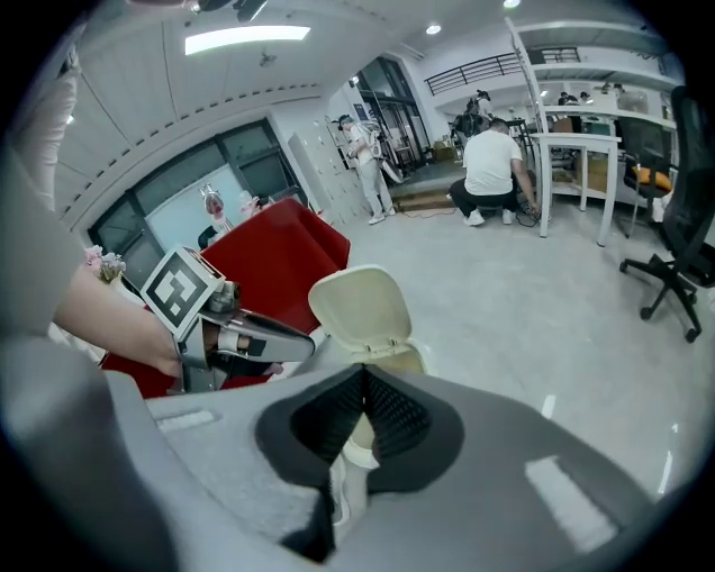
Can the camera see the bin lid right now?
yes
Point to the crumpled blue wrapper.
This photo doesn't show any crumpled blue wrapper.
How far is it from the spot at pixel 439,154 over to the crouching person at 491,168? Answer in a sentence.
The distance of the spot at pixel 439,154 from the crouching person at 491,168 is about 18.4 feet.
